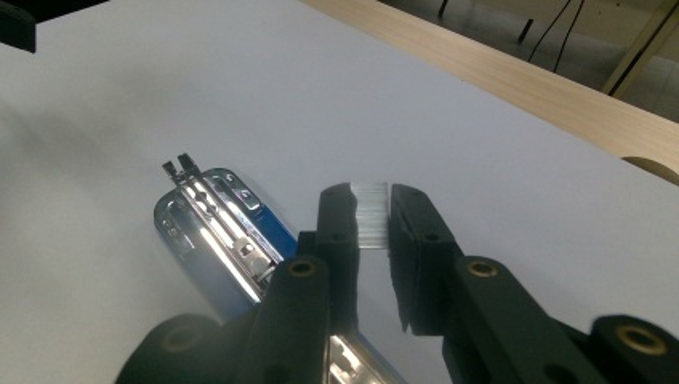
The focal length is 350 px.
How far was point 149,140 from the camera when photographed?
0.862ft

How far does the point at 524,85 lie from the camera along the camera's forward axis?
0.326 metres

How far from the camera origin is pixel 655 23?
3.327ft

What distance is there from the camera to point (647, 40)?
3.441 ft

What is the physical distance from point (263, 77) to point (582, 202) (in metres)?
0.262

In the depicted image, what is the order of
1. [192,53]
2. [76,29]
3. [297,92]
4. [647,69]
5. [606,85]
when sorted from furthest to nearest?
[647,69], [606,85], [76,29], [192,53], [297,92]

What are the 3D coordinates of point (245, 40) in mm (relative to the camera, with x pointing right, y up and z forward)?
(-94, 152, 349)

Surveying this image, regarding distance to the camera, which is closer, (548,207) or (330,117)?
(548,207)

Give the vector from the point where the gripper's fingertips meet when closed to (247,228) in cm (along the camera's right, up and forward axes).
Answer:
(-5.7, -1.3, 7.2)

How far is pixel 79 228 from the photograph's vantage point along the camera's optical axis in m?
0.215

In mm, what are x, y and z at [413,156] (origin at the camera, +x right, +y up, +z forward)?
(53, 25, 247)

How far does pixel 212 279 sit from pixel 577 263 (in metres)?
0.199

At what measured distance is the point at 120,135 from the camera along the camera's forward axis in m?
0.267

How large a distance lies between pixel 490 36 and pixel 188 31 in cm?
170.1

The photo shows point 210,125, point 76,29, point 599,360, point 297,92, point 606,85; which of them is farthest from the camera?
point 606,85

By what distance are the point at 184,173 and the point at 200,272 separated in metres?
0.058

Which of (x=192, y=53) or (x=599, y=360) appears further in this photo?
(x=192, y=53)

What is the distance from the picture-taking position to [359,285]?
0.189m

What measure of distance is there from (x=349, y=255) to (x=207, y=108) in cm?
24.8

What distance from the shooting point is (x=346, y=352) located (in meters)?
0.120

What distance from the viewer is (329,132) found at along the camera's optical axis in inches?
10.38

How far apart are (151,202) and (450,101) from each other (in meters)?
0.235

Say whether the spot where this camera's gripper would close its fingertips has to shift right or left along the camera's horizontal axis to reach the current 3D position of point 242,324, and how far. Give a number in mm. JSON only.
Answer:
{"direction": "left", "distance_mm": 27}

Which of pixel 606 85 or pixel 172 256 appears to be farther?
pixel 606 85

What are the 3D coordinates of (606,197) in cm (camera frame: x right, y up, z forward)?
(17.0, -0.4, 22.0)

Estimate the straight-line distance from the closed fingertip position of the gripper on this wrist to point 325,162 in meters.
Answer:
0.136

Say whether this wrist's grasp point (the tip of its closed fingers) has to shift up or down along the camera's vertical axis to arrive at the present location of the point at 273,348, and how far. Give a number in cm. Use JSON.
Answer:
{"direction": "down", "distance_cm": 1.6}
